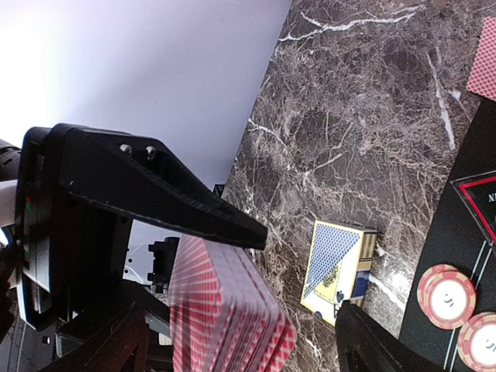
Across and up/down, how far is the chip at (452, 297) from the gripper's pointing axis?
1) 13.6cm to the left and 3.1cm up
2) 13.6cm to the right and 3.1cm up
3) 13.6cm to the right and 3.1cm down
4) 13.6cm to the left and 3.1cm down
3
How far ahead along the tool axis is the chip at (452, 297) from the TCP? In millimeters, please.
19mm
